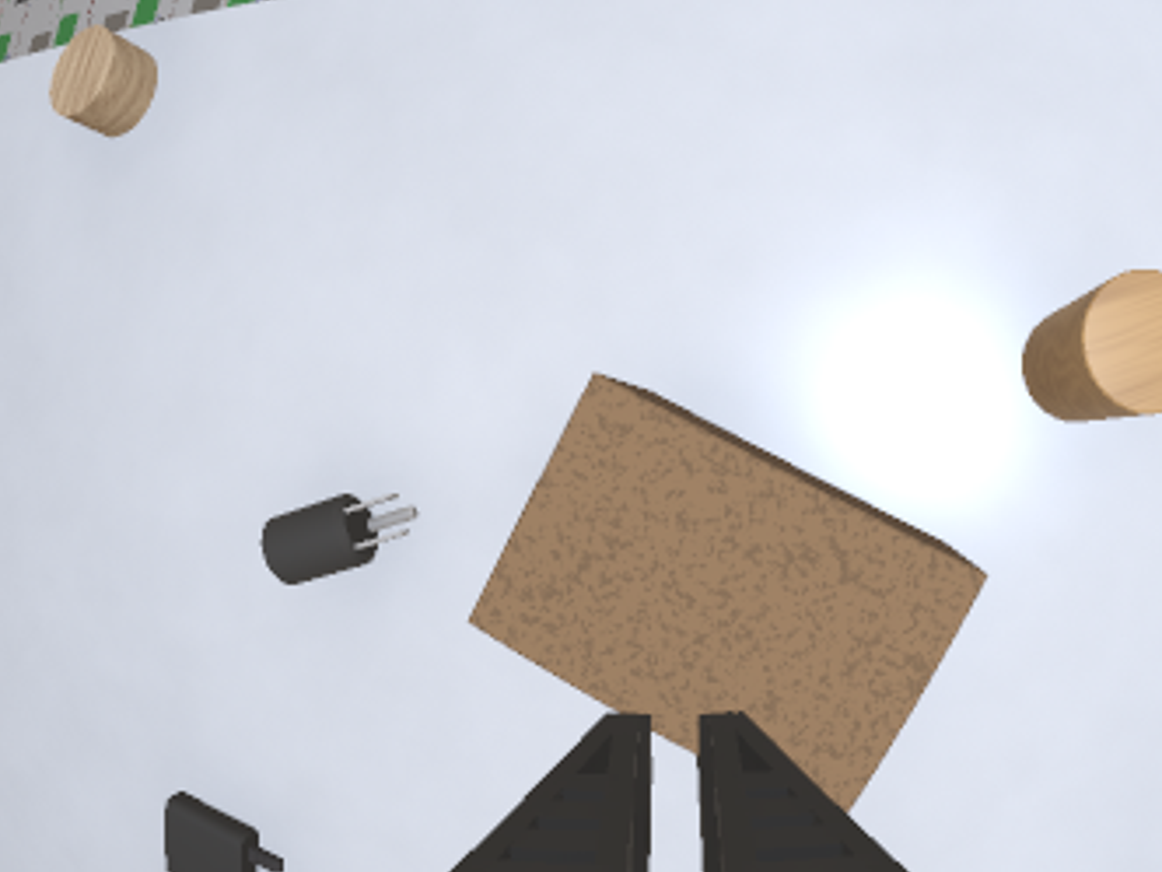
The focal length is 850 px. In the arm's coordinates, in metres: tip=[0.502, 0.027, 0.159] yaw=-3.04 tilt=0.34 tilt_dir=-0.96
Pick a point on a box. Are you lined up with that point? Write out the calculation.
Box: at (722, 586)
Going straight down, the gripper lands at: (749, 588)
Gap right in the picture ≈ -0.006 m
Gap up in the picture ≈ 0.001 m
Picture right, in the arm's axes = (cos(yaw), sin(yaw)) = (cos(-3.04), sin(-3.04)) = (-0.995, -0.101)
Picture up, in the arm's axes = (-sin(yaw), cos(yaw)) = (0.101, -0.995)
Move = gap right * picture right + gap up * picture up = -0.006 * (-0.995, -0.101) + 0.001 * (0.101, -0.995) = (0.006, 0.000) m
New position = tip + move = (0.502, 0.027) + (0.006, 0.000) = (0.508, 0.027) m
Distance to move = sqrt(0.006^2 + 0.000^2) = 0.006 m
Lined up (within 0.02 m)? 0.006 < 0.02, so yes
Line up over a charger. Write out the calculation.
Charger: at (327, 537)
Going straight down, the gripper lands at: (749, 588)
Gap right in the picture ≈ -0.142 m
Gap up in the picture ≈ 0.002 m
Picture right, in the arm's axes = (cos(yaw), sin(yaw)) = (cos(-3.04), sin(-3.04)) = (-0.995, -0.101)
Picture up, in the arm's axes = (-sin(yaw), cos(yaw)) = (0.101, -0.995)
Move = gap right * picture right + gap up * picture up = -0.142 * (-0.995, -0.101) + 0.002 * (0.101, -0.995) = (0.141, 0.012) m
New position = tip + move = (0.502, 0.027) + (0.141, 0.012) = (0.643, 0.039) m
Distance to move = sqrt(0.141^2 + 0.012^2) = 0.142 m
Lined up already (within 0.02 m)? 0.142 >= 0.02, so no
